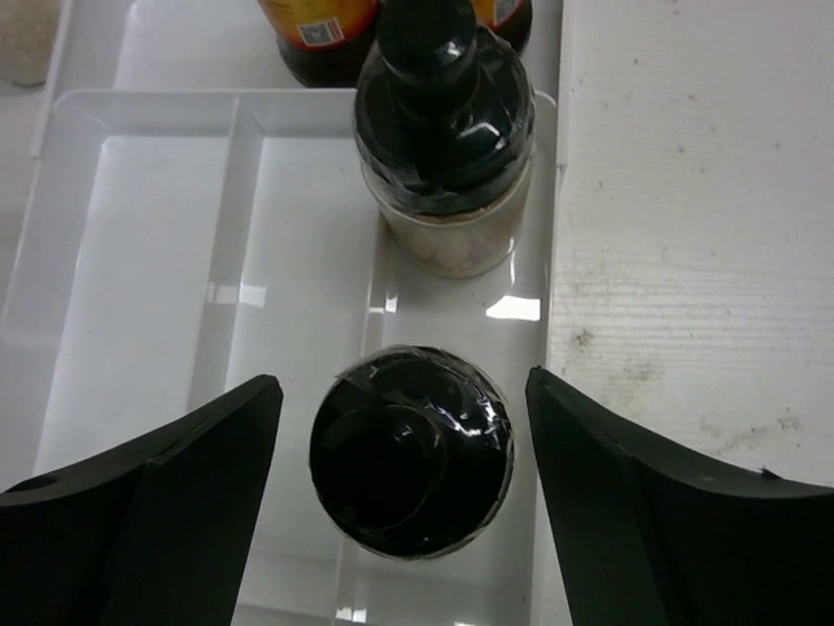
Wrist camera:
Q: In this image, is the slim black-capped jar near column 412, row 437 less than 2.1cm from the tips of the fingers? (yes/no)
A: No
